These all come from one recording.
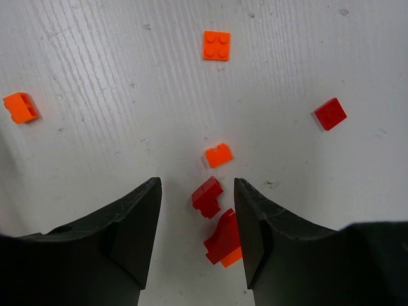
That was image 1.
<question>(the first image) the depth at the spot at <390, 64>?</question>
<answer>7 inches</answer>
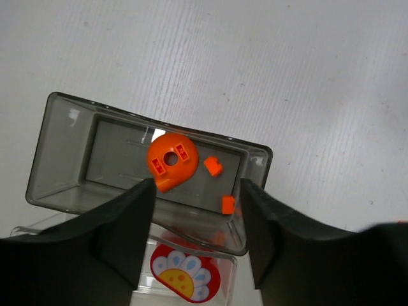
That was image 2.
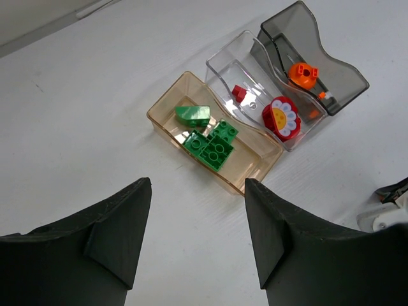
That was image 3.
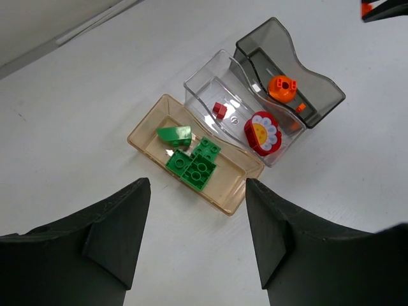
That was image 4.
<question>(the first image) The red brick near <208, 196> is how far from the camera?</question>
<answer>6 inches</answer>
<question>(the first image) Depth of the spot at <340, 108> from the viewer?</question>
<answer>7 inches</answer>
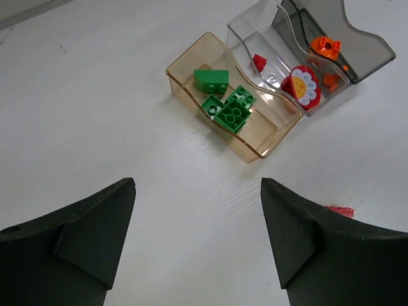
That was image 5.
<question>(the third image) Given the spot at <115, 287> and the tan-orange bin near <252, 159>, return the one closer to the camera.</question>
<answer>the spot at <115, 287></answer>
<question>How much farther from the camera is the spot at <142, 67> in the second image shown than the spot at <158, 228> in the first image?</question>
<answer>2 inches</answer>
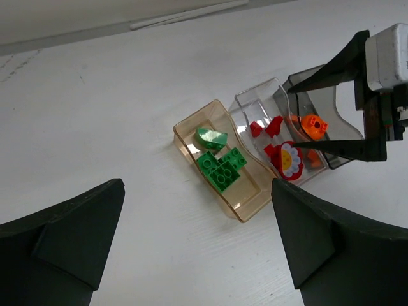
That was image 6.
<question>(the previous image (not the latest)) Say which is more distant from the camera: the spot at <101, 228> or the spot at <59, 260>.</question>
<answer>the spot at <101, 228></answer>
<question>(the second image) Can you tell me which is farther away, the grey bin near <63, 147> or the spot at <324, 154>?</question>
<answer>the spot at <324, 154></answer>
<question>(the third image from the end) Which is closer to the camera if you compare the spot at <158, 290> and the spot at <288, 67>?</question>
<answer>the spot at <158, 290></answer>
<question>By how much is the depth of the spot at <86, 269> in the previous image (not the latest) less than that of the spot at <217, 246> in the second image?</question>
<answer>3 inches</answer>
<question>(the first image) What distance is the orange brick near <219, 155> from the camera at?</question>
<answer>6 inches</answer>
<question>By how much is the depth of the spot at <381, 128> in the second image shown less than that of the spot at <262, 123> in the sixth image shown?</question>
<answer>8 inches</answer>
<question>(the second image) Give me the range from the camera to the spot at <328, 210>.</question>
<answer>9 inches</answer>
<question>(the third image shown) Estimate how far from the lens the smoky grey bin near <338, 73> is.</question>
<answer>15 inches</answer>
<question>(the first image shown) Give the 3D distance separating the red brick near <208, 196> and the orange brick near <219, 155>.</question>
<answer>1 inch</answer>
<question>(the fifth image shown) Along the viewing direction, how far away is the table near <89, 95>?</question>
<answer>14 inches</answer>
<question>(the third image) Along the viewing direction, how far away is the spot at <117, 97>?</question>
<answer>14 inches</answer>
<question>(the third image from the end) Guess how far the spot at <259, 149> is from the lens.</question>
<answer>14 inches</answer>
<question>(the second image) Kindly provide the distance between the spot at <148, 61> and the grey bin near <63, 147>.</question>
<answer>4 inches</answer>
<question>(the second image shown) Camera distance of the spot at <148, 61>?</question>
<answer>9 inches</answer>
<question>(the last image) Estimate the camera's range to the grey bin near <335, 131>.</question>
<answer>17 inches</answer>
